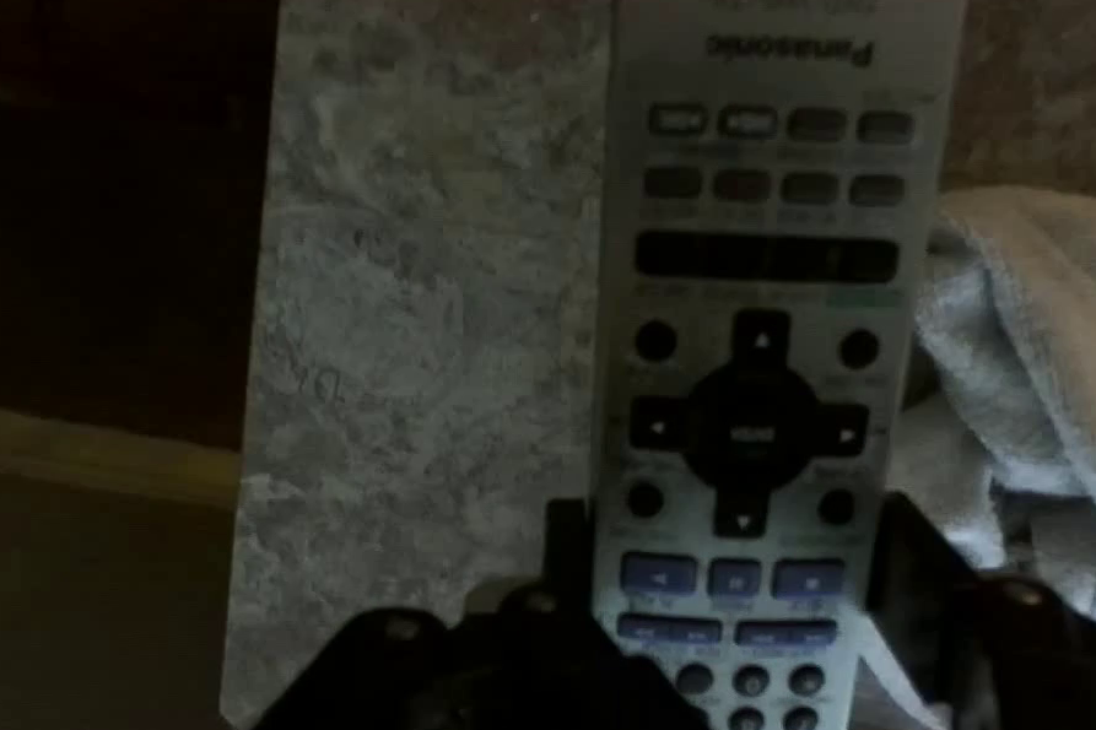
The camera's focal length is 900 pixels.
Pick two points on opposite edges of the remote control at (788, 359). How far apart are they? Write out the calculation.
Real span ≈ 4.7 cm
Endpoints: (597, 346), (904, 368)
Span in pixels = √((904 - 597)² + (368 - 346)²) = 308 px
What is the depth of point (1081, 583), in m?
0.27
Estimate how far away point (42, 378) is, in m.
0.86
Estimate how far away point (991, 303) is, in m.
0.24
